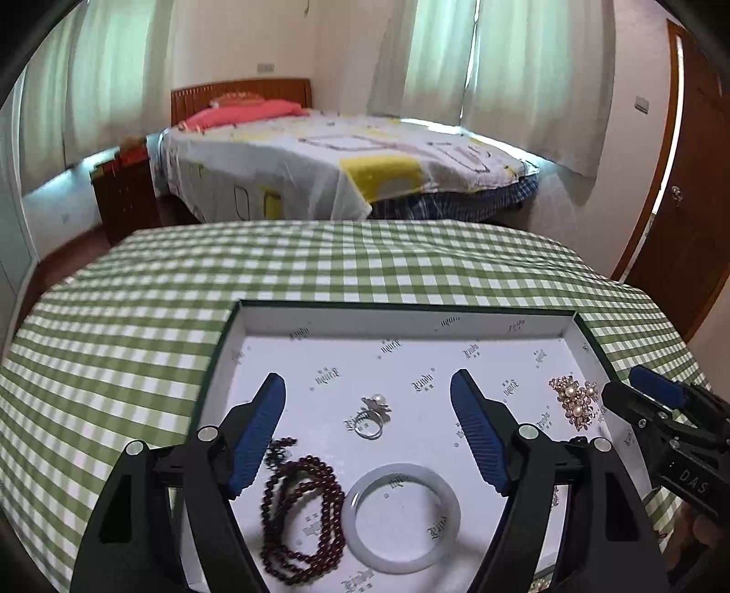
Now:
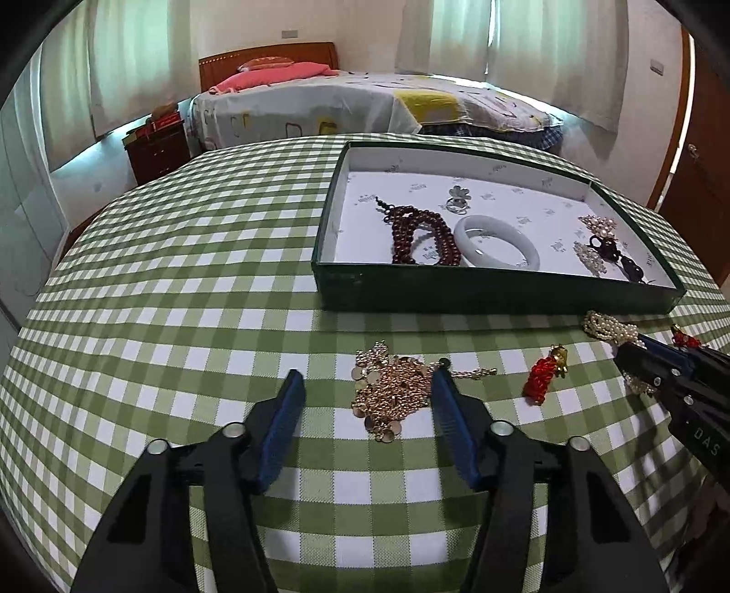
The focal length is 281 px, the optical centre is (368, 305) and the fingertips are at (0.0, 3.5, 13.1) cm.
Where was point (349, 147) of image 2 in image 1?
[241, 307]
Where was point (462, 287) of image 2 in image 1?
out of view
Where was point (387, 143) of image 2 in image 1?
[289, 302]
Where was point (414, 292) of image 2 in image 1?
out of view
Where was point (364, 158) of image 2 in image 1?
[262, 322]
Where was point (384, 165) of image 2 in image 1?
[289, 328]
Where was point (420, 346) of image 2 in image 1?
out of view
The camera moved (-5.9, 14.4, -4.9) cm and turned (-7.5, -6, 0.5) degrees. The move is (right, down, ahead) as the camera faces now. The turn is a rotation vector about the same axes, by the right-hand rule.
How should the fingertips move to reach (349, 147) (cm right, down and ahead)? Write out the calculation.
Match in image 1: (241, 307)
Lens distortion: too large to triangulate
Depth by eye ≈ 26.6 cm
Right of the camera ≈ -2.0 cm
Down from the camera ≈ -17.0 cm
Offset = (right, down, depth) - fingertips = (-2.0, -17.0, 26.6) - (0.0, 3.5, 13.1) = (-2.0, -20.5, 13.5) cm
Would the fingertips close on that exact spot? no
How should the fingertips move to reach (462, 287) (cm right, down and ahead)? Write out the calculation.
Match in image 1: out of view, so can't triangulate
Depth by eye ≈ 13.6 cm
Right of the camera ≈ 4.7 cm
Down from the camera ≈ -0.9 cm
Offset = (right, down, depth) - fingertips = (4.7, -0.9, 13.6) - (0.0, 3.5, 13.1) = (4.7, -4.4, 0.5) cm
Would the fingertips close on that exact spot? no
